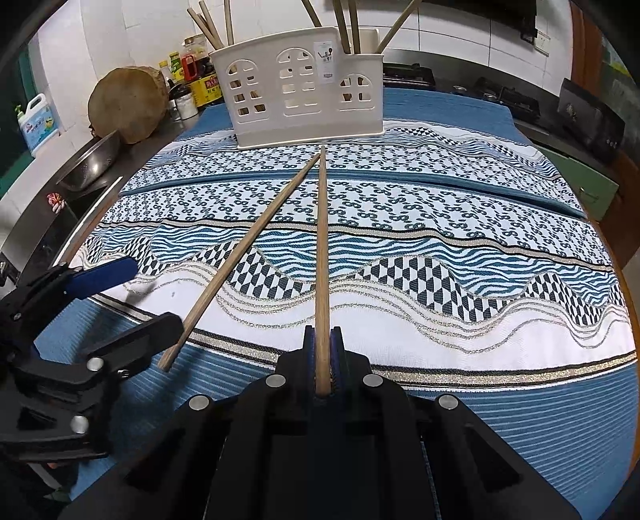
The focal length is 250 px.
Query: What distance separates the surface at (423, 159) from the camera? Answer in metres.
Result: 0.217 metres.
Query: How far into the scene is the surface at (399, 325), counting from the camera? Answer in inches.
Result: 5.1 inches.
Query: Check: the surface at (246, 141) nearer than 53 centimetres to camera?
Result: Yes.
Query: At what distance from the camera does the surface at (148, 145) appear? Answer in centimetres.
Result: 51.0 centimetres.
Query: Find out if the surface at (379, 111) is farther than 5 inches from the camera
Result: Yes.
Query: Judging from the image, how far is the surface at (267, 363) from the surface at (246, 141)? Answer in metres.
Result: 0.273 metres.
